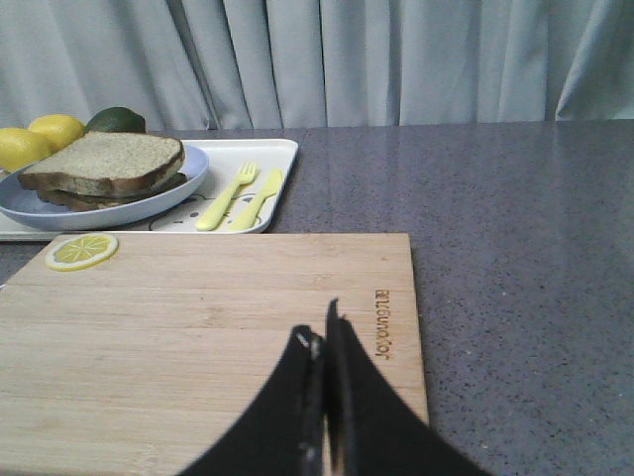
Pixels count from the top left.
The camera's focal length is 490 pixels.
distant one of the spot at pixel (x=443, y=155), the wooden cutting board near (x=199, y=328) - the spot at pixel (x=443, y=155)
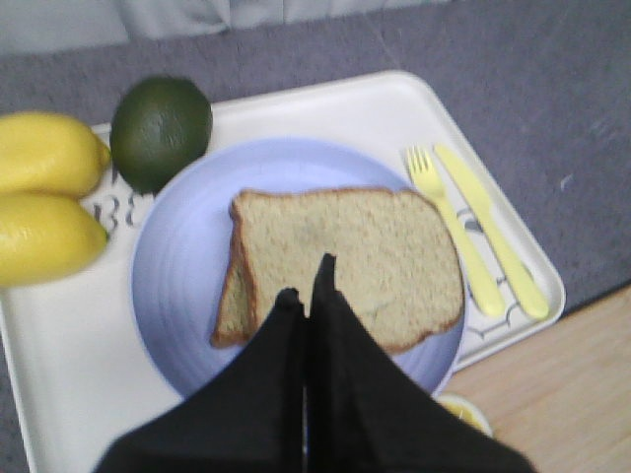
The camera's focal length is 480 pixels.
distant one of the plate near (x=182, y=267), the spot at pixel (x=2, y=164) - the plate near (x=182, y=267)
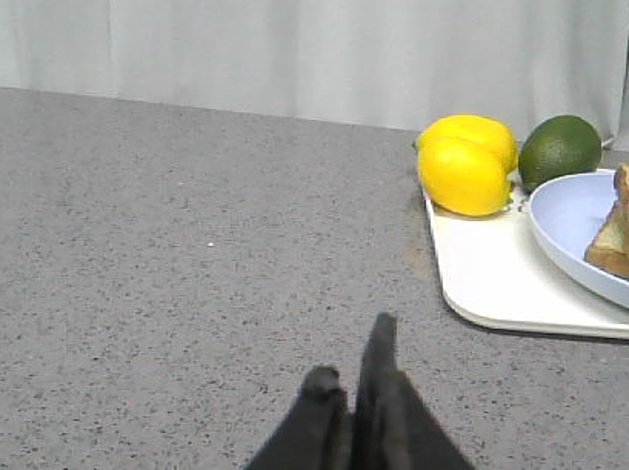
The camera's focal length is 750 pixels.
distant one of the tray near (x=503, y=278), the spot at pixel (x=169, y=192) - the spot at pixel (x=169, y=192)
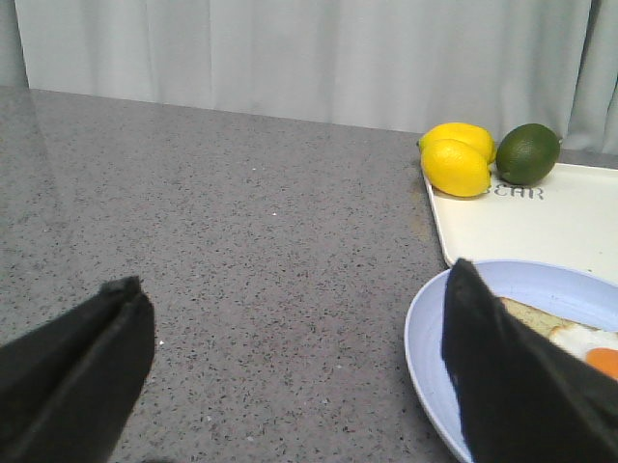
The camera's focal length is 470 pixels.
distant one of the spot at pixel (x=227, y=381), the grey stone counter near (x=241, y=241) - the grey stone counter near (x=241, y=241)
